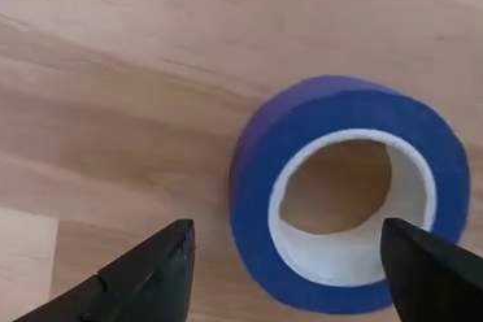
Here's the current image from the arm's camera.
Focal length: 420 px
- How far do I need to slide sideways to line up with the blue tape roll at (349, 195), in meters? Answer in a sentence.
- Taken left-right from the claw, the blue tape roll at (349, 195) is located 0.018 meters right.
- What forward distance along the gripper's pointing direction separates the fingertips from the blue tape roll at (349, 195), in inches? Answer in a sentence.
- The fingertips would come level with the blue tape roll at (349, 195) after a forward move of 0.8 inches.
